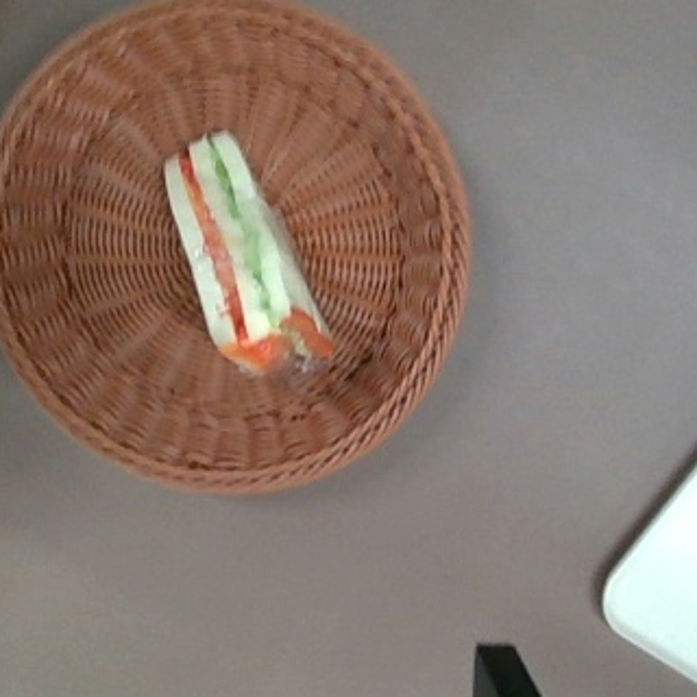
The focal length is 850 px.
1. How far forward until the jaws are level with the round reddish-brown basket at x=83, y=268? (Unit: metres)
About 0.404 m along the axis.
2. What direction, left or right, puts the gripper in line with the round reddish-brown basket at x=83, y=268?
That's left.
